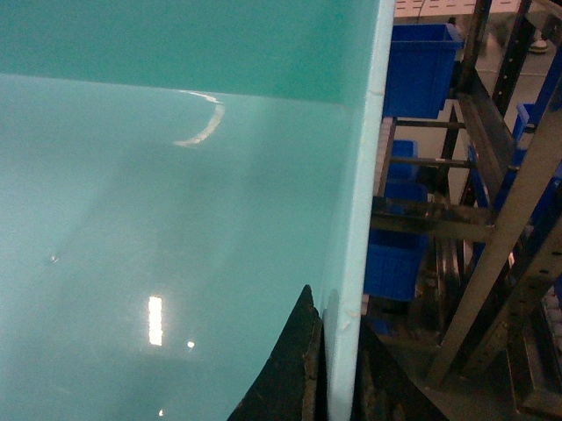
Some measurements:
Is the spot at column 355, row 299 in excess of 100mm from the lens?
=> no
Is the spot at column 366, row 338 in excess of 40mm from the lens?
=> yes
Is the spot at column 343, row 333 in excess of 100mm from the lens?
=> no
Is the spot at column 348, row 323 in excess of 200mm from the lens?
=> no
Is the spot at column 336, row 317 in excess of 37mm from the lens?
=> yes
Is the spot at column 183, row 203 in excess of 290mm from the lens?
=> no
